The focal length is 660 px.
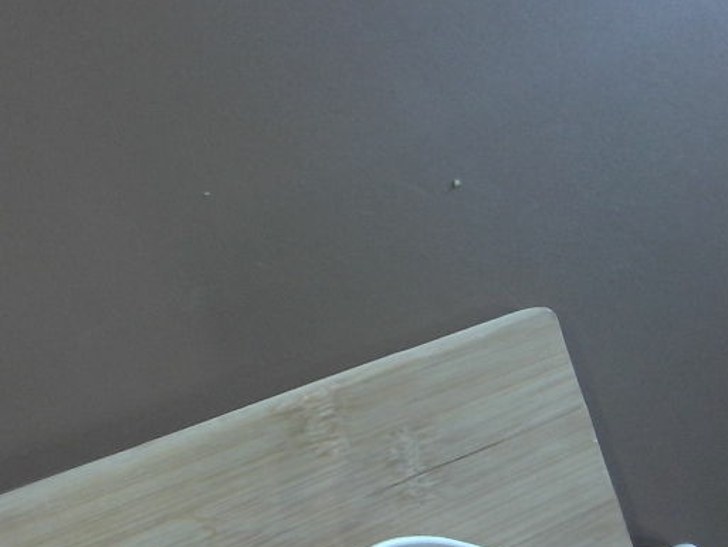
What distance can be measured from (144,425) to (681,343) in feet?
0.627

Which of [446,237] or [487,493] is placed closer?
[487,493]

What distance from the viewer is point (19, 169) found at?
0.614ft

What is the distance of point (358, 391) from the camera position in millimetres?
196

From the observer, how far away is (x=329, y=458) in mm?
190

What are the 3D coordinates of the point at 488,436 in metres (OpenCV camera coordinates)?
(0.038, 0.050, 0.206)

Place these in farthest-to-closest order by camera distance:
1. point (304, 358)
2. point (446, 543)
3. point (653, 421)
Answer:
point (653, 421)
point (304, 358)
point (446, 543)

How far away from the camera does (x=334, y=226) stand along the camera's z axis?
21.4 centimetres

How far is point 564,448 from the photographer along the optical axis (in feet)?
0.700

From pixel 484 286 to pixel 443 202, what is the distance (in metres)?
0.032

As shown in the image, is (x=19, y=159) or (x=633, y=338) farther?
(x=633, y=338)

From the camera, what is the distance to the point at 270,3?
0.709 feet

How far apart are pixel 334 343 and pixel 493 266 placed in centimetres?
6.2

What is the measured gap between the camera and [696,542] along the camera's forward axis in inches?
9.46

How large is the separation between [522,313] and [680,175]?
3.71 inches

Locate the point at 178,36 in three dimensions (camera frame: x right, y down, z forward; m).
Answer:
(-0.059, -0.075, 0.206)

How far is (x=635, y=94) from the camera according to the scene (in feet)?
0.841

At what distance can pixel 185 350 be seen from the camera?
196mm

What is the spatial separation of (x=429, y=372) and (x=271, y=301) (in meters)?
0.053

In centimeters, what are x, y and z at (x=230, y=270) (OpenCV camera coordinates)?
(-4.1, -0.1, 20.2)

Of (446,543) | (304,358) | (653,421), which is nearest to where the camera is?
(446,543)

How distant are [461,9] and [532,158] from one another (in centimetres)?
5.9
